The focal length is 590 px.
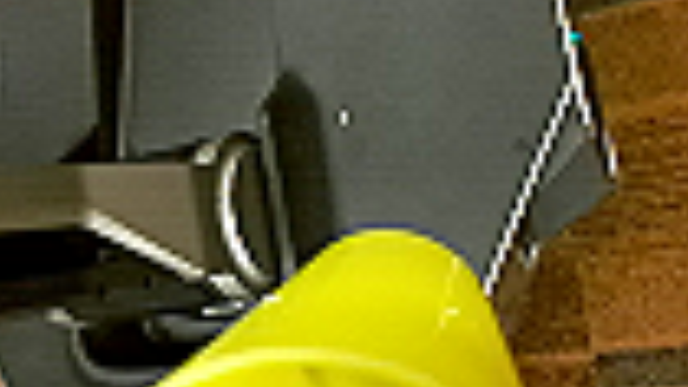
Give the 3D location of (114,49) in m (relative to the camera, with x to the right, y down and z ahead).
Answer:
(-0.219, -0.140, 0.600)

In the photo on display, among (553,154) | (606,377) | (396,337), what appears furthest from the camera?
(606,377)

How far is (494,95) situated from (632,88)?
1.050 feet

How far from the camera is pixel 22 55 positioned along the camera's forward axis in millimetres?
613

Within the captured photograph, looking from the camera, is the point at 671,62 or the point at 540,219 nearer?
the point at 540,219

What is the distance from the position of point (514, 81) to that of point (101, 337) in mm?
409

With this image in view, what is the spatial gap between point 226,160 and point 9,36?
0.35 meters

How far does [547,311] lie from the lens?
679 mm

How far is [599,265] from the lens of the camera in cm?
65.5

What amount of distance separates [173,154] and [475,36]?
231 mm

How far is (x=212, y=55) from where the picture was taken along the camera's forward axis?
0.57m

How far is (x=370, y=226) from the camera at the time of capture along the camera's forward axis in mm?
436

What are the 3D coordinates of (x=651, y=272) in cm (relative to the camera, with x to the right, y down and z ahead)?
(34.6, 8.9, 63.3)

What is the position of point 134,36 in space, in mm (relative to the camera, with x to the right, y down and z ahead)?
(-204, -156, 608)

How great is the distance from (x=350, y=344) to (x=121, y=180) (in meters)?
0.28

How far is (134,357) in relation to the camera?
0.53m

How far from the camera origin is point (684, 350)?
0.62 metres

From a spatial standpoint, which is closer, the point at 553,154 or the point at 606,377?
the point at 553,154

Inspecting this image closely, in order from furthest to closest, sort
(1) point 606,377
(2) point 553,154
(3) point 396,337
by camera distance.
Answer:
(1) point 606,377, (2) point 553,154, (3) point 396,337

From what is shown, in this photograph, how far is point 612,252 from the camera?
25.53 inches

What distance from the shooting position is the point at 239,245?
41.1 cm

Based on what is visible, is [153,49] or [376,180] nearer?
[376,180]
